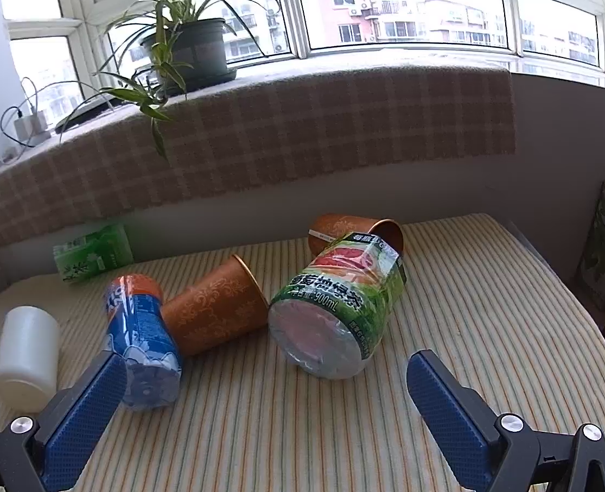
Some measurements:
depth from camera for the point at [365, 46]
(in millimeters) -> 984 mm
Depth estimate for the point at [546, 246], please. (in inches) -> 20.8 in
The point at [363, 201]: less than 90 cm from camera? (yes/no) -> yes
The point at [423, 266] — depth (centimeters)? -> 35.3 cm
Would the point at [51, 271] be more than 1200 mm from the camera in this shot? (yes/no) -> no
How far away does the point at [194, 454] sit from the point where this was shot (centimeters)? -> 20.3 cm
